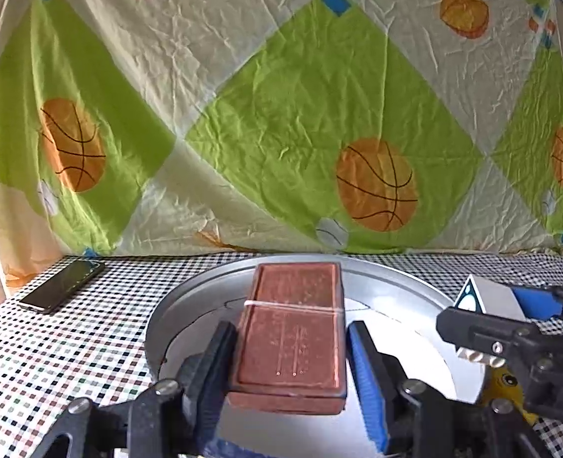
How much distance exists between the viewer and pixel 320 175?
474mm

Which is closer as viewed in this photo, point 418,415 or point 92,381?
point 418,415

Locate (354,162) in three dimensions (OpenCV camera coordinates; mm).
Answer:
(116, -108, 470)

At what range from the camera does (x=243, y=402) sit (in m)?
0.10

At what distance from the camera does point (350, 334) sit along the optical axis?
0.362ft

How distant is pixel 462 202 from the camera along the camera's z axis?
1.682 feet

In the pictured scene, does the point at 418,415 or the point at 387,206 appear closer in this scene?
the point at 418,415

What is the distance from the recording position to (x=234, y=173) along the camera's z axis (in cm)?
47.0

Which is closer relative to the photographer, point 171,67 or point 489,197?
point 171,67

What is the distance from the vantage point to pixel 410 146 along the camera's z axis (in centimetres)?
47.1

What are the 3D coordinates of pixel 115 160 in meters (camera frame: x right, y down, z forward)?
(-0.269, -0.115, 0.433)

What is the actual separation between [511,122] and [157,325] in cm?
70.1

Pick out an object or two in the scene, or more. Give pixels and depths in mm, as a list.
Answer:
- copper-brown flat box [292,332]: 113 mm

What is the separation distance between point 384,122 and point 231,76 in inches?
9.88

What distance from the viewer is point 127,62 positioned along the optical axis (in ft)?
1.28

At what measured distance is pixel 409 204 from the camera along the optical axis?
502 mm

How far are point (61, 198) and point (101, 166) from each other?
97mm

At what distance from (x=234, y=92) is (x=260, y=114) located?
53mm
